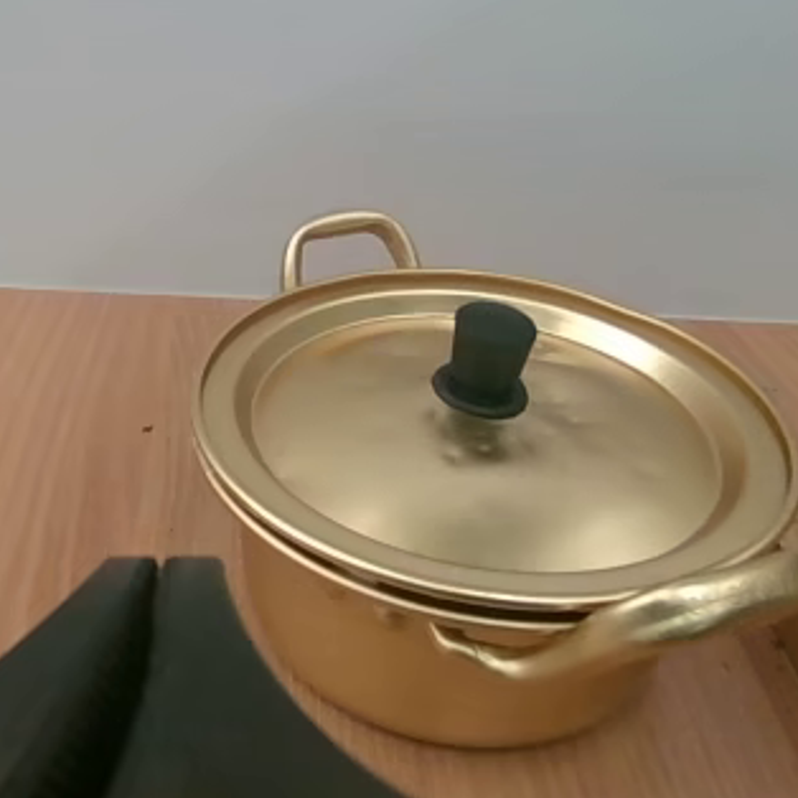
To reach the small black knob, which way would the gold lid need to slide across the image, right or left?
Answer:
left
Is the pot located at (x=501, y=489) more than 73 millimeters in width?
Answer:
yes
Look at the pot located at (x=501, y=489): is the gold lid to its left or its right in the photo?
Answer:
right
